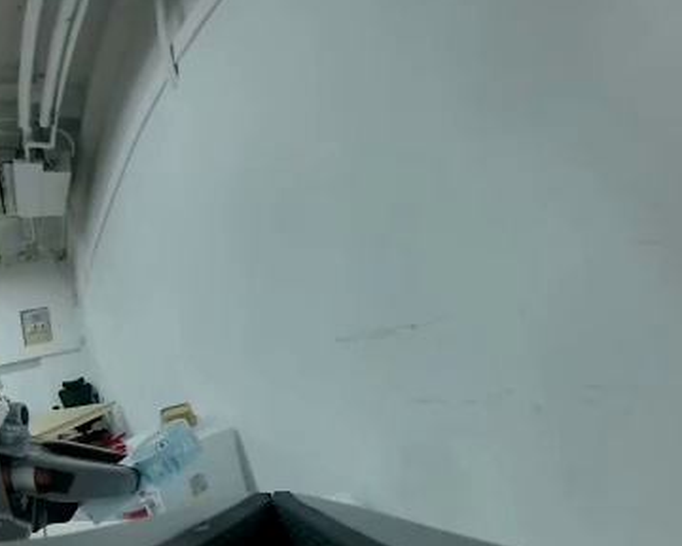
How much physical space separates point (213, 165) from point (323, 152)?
40.8 cm

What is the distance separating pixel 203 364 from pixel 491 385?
85.5 cm

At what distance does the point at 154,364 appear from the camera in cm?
118.3

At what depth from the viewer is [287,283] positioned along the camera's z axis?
2.035 ft

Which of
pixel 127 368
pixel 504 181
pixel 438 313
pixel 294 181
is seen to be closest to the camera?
pixel 504 181

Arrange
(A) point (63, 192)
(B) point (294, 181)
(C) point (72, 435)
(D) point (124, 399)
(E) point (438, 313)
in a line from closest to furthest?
1. (E) point (438, 313)
2. (B) point (294, 181)
3. (D) point (124, 399)
4. (A) point (63, 192)
5. (C) point (72, 435)

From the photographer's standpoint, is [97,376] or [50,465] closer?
[50,465]

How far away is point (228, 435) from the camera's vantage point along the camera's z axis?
719 mm

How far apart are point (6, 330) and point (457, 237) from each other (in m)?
5.555

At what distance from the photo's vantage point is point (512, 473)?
348 mm

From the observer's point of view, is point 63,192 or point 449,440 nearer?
point 449,440

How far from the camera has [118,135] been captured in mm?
1525

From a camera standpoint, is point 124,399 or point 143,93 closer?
point 143,93

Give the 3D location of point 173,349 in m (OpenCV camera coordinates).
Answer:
(-0.691, 0.297, 1.017)

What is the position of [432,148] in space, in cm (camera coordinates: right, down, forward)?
(14.1, -18.8, 44.2)

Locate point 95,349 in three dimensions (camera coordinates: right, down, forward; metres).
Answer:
(-2.912, 0.782, 2.533)

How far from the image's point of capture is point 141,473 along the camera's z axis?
0.163 m

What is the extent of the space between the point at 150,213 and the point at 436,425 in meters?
1.305

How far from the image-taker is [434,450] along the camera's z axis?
0.421 m

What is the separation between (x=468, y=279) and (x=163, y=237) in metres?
1.073

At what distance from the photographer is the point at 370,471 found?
48.6 cm

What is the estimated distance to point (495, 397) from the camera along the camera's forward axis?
379mm

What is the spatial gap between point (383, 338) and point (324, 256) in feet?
0.621
